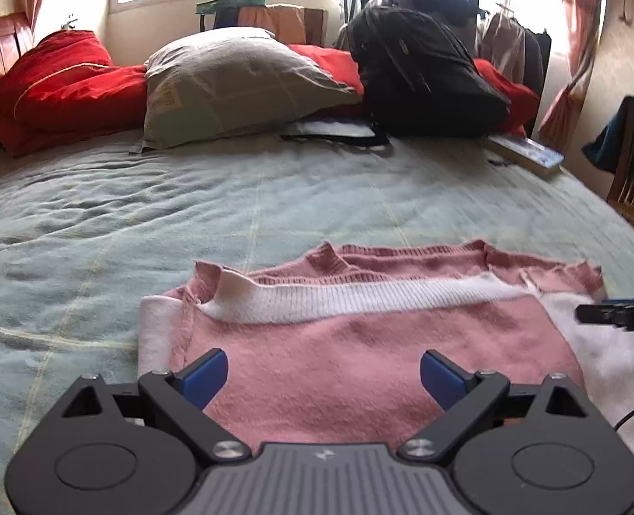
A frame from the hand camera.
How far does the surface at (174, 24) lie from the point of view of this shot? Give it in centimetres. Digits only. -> 172.3
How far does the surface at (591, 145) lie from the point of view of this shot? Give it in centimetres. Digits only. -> 97.0
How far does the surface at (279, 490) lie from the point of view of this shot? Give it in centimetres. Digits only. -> 4.7
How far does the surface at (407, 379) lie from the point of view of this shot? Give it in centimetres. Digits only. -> 18.8
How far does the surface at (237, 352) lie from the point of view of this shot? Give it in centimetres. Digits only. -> 20.6
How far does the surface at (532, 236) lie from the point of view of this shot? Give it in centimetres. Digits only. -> 38.6
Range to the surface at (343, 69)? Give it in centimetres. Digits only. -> 82.8
